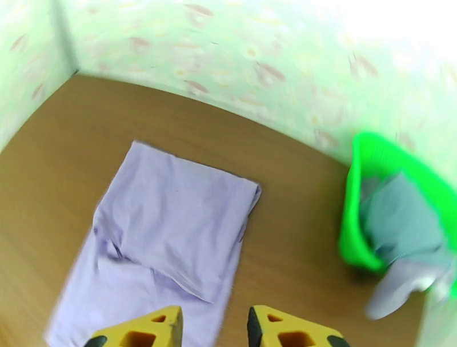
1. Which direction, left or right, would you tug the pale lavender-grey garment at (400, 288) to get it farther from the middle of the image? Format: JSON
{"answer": "right"}
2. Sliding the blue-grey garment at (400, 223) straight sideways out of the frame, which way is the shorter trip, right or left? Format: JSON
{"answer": "right"}
